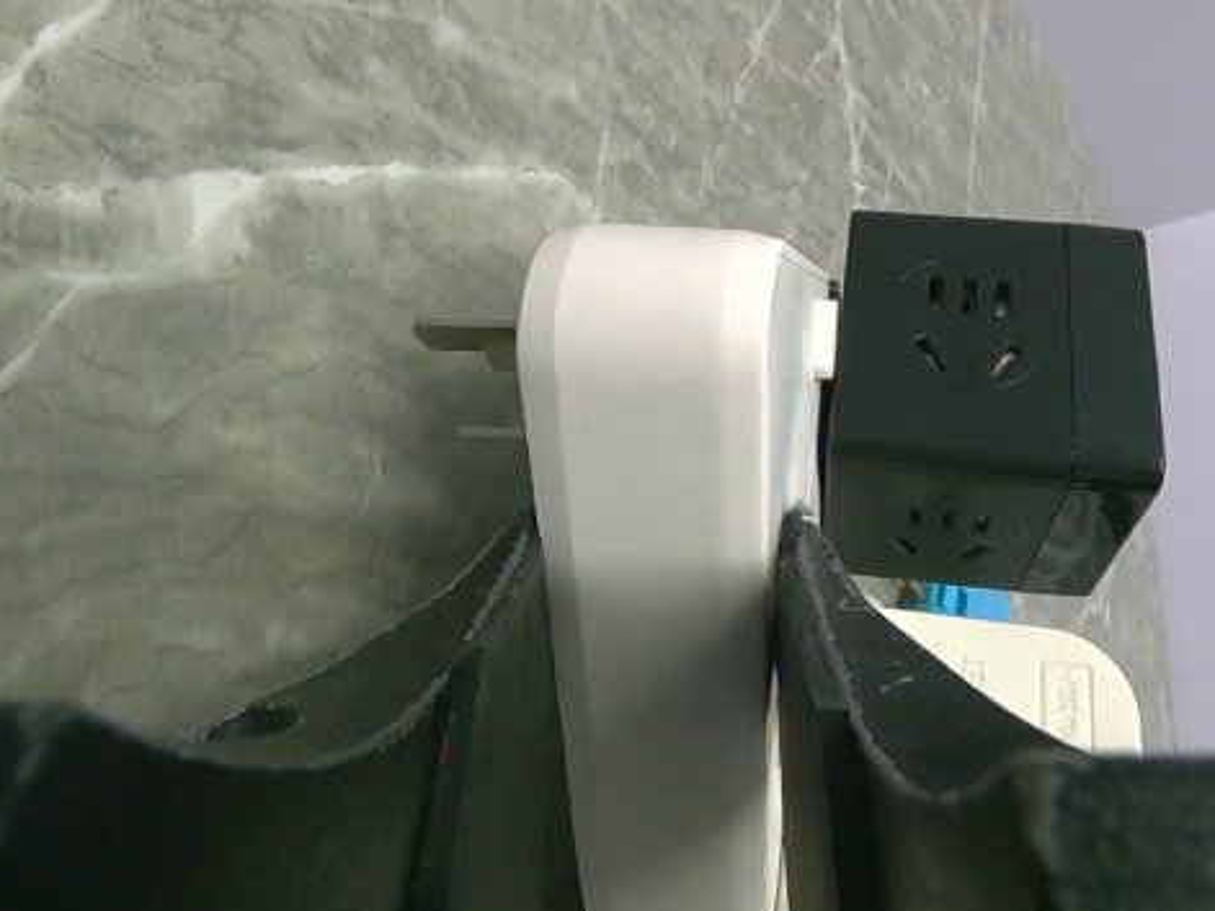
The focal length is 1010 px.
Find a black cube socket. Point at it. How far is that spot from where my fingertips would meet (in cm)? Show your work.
Where the fingertips would meet: pixel (676, 539), depth ≈ 14.9 cm
Black cube socket: pixel (991, 450), depth ≈ 17.7 cm
Forward = object depth − fingertip depth = 17.7 − 14.9 = 2.8 cm
Right of the fingertips ≈ 5.4 cm
Down from the fingertips ≈ -1.2 cm
Straight-line distance = √(forward² + right² + down²) = √(2.8² + 5.4² + (-1.2)²) = 6.2 cm
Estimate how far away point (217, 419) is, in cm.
13.7
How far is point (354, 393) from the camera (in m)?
0.157
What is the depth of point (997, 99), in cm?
55.1
